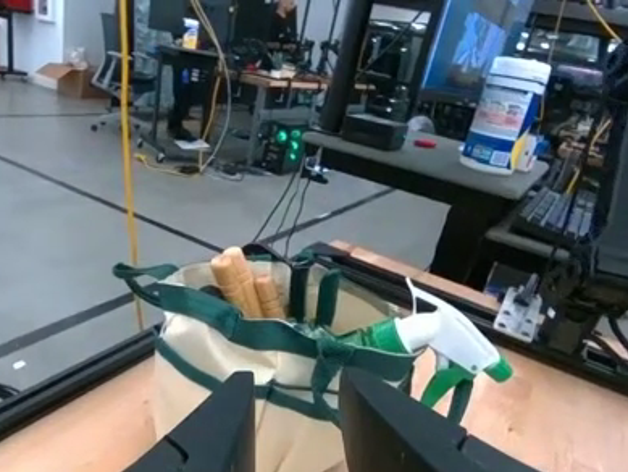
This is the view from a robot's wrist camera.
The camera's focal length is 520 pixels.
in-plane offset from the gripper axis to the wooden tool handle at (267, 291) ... right 0.5 cm, down 7.3 cm
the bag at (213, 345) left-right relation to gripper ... left
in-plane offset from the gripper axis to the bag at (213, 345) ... left 3.0 cm, down 8.4 cm
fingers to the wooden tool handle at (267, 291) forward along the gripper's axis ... 26.5 cm
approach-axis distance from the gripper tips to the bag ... 19.7 cm
